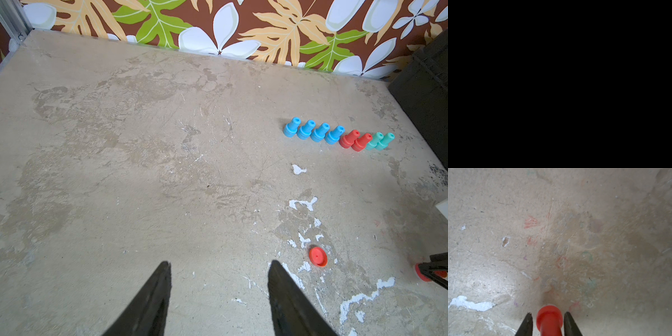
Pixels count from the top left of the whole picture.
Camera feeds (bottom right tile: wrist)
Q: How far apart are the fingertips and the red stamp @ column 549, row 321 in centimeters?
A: 0.2 centimeters
